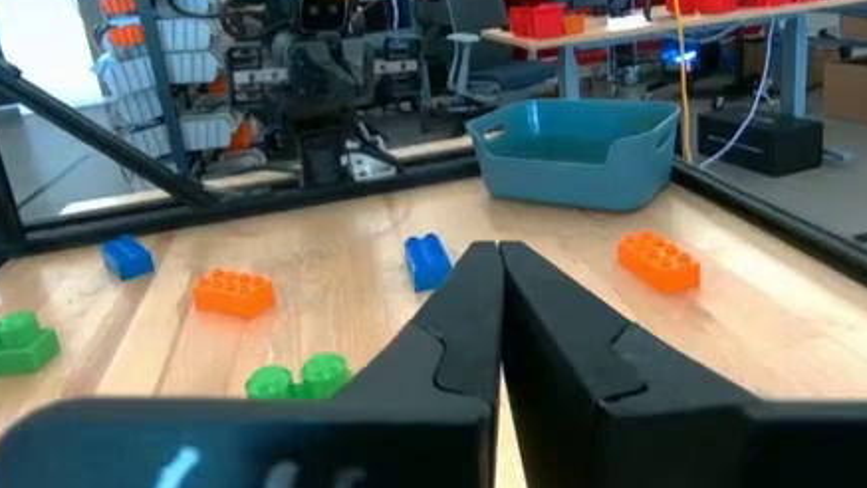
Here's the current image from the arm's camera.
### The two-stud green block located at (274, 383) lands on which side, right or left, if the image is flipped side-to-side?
right

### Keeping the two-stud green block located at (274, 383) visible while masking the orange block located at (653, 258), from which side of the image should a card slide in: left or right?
right

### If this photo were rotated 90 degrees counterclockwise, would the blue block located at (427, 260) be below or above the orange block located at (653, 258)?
below

